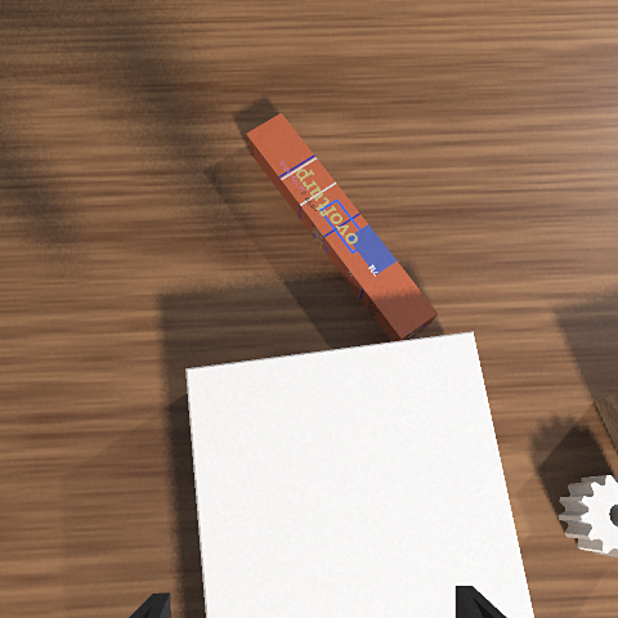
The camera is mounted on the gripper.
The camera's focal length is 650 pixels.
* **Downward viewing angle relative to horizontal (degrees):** 73
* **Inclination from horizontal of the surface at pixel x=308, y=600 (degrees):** 0
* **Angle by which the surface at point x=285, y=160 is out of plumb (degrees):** 90
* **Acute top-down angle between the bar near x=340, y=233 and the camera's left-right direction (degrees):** 55
